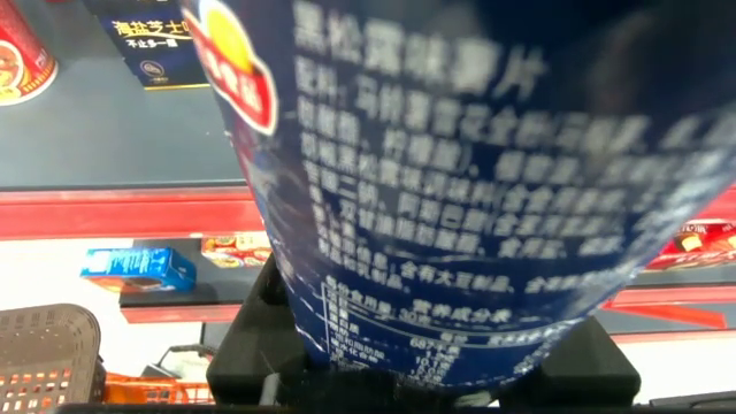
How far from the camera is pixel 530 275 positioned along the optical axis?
0.045 m

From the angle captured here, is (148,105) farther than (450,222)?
Yes

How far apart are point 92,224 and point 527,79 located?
0.337 m

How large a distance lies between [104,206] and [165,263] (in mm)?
329

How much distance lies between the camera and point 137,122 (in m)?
0.297

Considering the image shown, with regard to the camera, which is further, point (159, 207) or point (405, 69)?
point (159, 207)

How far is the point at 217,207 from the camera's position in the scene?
27.9cm

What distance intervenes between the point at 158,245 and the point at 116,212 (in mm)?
346

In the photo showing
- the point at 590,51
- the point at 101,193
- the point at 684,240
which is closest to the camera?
the point at 590,51

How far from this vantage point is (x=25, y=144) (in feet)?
0.936

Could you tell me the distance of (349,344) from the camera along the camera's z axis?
0.064 meters

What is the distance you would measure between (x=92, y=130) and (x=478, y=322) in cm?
34.3

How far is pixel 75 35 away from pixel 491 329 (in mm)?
430

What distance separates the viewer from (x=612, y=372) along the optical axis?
0.070 meters

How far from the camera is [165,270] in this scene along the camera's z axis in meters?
0.569

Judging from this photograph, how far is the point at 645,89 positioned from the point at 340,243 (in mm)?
34

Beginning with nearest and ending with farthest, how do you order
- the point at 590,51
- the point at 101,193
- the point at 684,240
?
the point at 590,51 → the point at 101,193 → the point at 684,240

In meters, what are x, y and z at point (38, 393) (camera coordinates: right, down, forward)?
(-0.280, 0.154, 0.315)

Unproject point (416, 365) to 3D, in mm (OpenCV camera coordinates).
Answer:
(8, 26, 63)

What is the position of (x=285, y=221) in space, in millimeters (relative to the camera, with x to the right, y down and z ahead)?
(-11, 1, 51)

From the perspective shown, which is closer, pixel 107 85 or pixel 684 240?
pixel 107 85

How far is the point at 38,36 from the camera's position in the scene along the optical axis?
0.330 meters

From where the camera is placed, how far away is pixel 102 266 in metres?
0.560
